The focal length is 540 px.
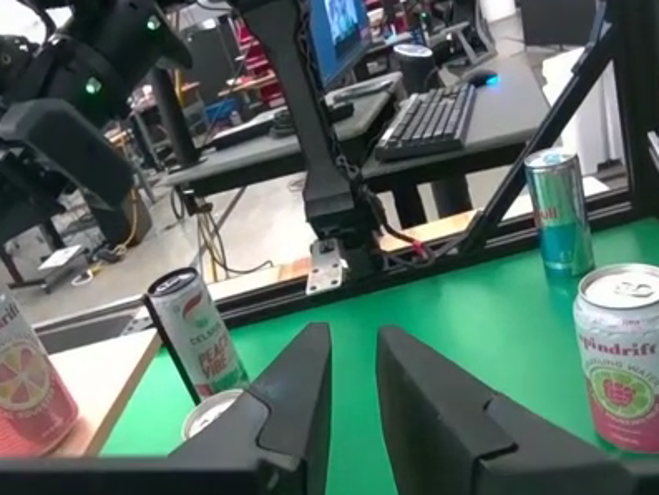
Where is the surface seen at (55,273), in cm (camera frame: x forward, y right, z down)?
(405.1, -212.2, 19.9)

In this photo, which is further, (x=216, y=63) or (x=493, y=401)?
(x=216, y=63)

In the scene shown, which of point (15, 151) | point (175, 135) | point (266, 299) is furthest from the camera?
point (175, 135)

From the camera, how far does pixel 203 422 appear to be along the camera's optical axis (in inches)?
14.35

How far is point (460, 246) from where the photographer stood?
0.70 metres

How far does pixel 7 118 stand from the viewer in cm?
24.4

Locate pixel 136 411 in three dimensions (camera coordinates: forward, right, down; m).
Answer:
(0.634, -0.232, 0.197)

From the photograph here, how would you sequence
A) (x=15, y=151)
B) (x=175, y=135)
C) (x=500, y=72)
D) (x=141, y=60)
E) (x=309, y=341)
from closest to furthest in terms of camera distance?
(x=309, y=341) → (x=15, y=151) → (x=141, y=60) → (x=175, y=135) → (x=500, y=72)

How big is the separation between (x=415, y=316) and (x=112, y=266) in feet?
12.75

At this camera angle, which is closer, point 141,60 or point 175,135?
point 141,60

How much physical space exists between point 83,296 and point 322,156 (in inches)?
138.41

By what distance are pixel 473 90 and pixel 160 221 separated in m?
3.97

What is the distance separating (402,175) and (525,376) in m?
0.56

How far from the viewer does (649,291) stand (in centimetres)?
34.1

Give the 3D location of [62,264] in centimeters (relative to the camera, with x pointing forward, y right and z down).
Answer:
(407.1, -207.9, 13.6)

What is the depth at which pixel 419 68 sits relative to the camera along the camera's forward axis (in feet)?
5.31

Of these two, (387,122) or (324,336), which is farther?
(387,122)

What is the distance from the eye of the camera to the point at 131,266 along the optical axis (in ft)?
12.86

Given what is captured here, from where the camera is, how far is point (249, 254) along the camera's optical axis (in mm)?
3213

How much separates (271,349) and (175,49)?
15.80 inches

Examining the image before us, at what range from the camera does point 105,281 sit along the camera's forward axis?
149.44 inches

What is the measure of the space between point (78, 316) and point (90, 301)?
0.22m

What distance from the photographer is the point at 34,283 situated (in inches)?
161.85
